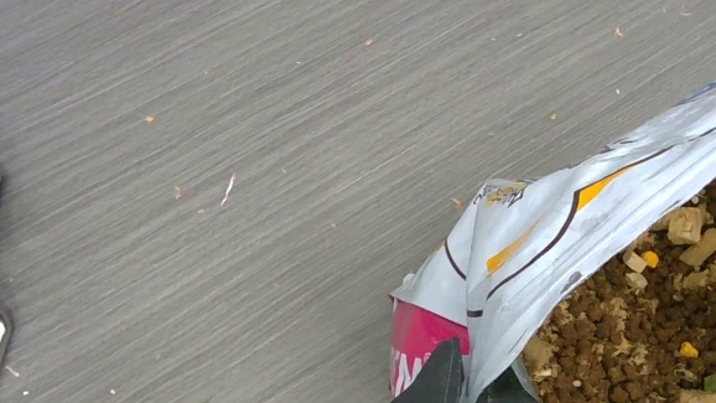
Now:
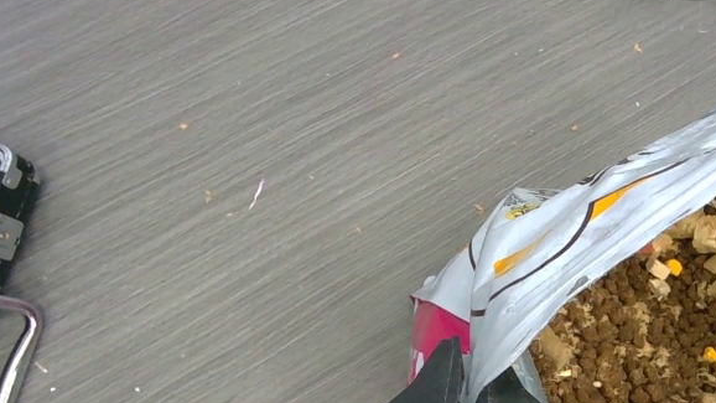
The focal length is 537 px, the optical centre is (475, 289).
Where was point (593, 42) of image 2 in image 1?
[573, 27]
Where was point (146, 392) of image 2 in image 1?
[122, 394]
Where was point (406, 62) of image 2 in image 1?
[380, 49]
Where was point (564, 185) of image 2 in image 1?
[545, 174]
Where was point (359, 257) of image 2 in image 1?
[335, 253]
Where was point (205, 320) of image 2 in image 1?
[179, 320]
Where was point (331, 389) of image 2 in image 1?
[309, 388]
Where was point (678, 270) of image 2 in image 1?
[654, 263]
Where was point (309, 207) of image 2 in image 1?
[282, 203]
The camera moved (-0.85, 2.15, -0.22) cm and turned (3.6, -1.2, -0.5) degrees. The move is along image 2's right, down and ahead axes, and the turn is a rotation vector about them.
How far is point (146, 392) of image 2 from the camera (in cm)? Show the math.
In image 1: (122, 394)
Lens distortion: small
With the camera's turn undone = (122, 394) rotated by (-3.6, 1.2, 0.5) degrees = (132, 425)
Shift in y = 425 − 392 = 33 px
Pixels from centre = 425 − 289 = 136 px
Depth = (focal length × move down − pixels from centre × move ahead) ÷ shift = (537 × 2.15 − 136 × (-0.22)) ÷ 33 = (1154.55 − (-29.92)) ÷ 33 = 1184.47 ÷ 33 = 35.9 cm
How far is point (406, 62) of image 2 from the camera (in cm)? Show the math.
In image 1: (380, 49)
Lens distortion: small
With the camera's turn undone = (380, 49) rotated by (-3.6, 1.2, 0.5) degrees = (396, 88)
Shift in y = 88 − 62 = 26 px
Pixels from centre = 88 − 289 = -201 px
Depth = (focal length × move down − pixels from centre × move ahead) ÷ shift = (537 × 2.15 − (-201) × (-0.22)) ÷ 26 = (1154.55 − 44.22) ÷ 26 = 1110.33 ÷ 26 = 42.7 cm
